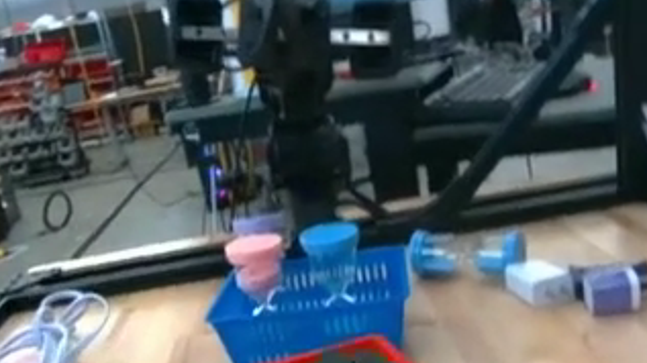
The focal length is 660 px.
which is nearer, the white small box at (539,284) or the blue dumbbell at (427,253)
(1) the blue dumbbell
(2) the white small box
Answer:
2
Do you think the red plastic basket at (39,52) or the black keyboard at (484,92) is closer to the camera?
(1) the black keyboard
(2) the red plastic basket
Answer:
1
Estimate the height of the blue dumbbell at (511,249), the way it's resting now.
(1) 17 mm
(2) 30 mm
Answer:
2
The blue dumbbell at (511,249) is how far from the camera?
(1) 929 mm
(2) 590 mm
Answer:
2
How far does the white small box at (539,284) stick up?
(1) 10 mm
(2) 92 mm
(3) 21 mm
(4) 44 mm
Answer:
3
